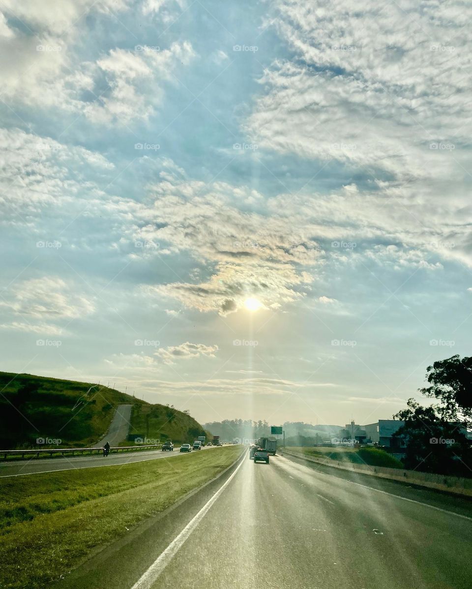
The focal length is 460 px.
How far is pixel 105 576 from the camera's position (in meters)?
7.19

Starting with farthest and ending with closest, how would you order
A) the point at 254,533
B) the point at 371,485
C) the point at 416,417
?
the point at 416,417, the point at 371,485, the point at 254,533

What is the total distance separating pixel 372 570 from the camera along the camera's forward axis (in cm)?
795

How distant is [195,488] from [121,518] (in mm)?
11036

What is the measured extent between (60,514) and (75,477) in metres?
12.9

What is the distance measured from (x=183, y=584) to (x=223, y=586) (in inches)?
23.5

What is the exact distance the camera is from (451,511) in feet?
54.9

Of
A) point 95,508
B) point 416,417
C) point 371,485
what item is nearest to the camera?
point 95,508

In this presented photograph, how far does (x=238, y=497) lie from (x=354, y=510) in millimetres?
5535

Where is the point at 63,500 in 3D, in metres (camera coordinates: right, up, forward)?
(-6.45, -7.74, 17.23)

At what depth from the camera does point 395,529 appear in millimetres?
12117

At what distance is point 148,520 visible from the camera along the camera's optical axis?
12992 mm

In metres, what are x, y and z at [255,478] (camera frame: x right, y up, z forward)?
(1.29, -12.30, 30.66)

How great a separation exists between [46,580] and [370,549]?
6.28 metres

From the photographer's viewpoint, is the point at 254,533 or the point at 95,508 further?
the point at 95,508

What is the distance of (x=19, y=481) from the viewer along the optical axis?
21500 millimetres

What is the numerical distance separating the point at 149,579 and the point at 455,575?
16.4 feet

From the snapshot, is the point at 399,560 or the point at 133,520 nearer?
the point at 399,560

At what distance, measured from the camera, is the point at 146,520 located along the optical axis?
12.9 m

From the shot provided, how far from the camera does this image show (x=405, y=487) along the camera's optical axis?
2892 cm

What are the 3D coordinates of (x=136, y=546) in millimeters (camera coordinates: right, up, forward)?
(-2028, -5143, 9375)

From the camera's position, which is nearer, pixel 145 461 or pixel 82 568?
pixel 82 568

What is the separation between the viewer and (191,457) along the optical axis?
62719mm
